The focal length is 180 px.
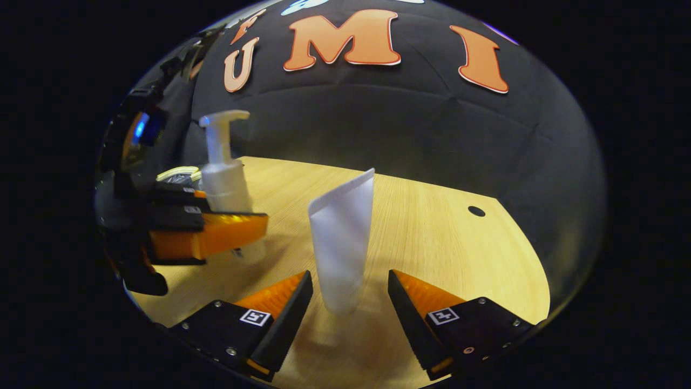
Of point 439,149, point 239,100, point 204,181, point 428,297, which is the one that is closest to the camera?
point 428,297

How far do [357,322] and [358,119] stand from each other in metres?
0.501

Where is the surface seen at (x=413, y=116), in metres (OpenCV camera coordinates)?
(0.169, -0.244, 0.380)

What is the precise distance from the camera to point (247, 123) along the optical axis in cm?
55.0

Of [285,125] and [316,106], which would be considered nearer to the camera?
[316,106]

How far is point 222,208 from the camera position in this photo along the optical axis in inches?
5.28

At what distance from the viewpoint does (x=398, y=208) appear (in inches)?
14.69

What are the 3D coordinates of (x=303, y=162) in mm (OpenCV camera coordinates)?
(-164, -155, 610)

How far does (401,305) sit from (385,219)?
241 mm

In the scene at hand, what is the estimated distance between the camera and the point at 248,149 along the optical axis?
642 mm

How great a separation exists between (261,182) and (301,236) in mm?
284

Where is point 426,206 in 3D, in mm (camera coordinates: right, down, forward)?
(187, 19, 383)

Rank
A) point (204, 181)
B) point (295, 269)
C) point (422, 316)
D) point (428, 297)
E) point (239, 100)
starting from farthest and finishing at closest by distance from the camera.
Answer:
point (239, 100) > point (295, 269) > point (204, 181) > point (428, 297) > point (422, 316)

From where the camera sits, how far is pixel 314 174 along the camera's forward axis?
51.3 cm

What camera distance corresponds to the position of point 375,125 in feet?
1.421

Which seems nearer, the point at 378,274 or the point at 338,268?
the point at 338,268

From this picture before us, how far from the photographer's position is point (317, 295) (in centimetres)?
17.7

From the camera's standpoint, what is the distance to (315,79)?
1.241ft

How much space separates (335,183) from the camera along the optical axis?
469mm

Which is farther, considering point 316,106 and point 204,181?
point 316,106

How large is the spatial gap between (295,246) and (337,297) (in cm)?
14.3

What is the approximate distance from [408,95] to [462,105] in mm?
146

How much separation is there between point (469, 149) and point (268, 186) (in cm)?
56.6
